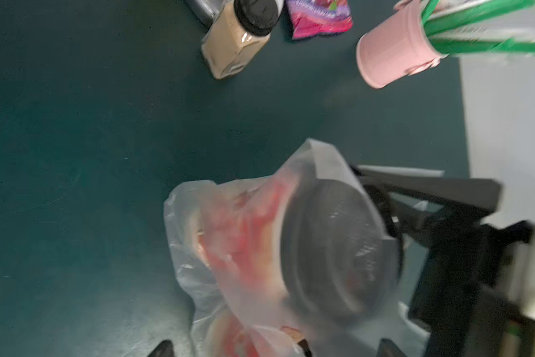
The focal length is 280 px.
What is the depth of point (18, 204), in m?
0.241
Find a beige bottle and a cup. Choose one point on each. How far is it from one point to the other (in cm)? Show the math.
Beige bottle: at (239, 33), depth ≈ 27.0 cm
Cup: at (395, 52), depth ≈ 42.0 cm
Difference across the image ≈ 22.7 cm
Depth difference = 42.0 - 27.0 = 15.0 cm
Distance = √(difference across the image² + depth difference²) = √(22.7² + 15.0²) = 27.2 cm
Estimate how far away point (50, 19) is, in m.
0.259
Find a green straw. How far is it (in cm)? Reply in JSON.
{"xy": [436, 27], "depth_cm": 40.2}
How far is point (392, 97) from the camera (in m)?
0.525
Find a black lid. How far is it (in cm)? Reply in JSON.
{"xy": [255, 4], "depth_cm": 25.6}
